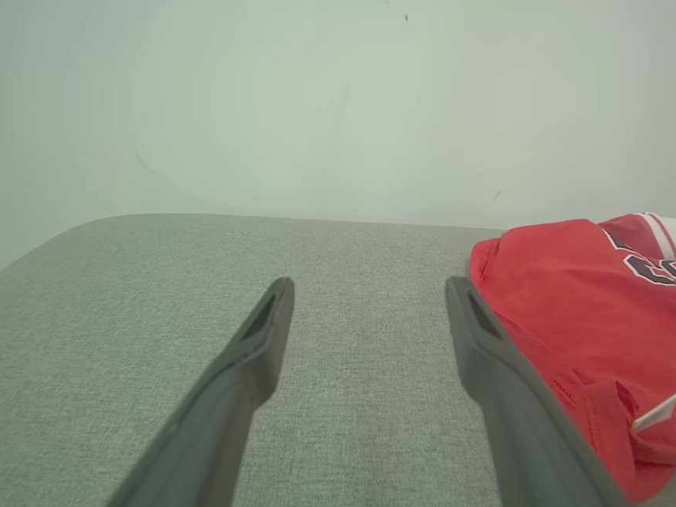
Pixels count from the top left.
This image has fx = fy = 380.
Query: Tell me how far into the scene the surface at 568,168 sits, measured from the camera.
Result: 0.615 metres.
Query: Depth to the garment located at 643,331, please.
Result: 0.238 metres.
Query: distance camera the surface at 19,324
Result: 0.294 metres.
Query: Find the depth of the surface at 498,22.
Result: 0.537 metres.
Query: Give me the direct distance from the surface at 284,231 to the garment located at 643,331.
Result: 0.342 metres.
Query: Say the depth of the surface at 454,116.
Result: 0.590 metres.
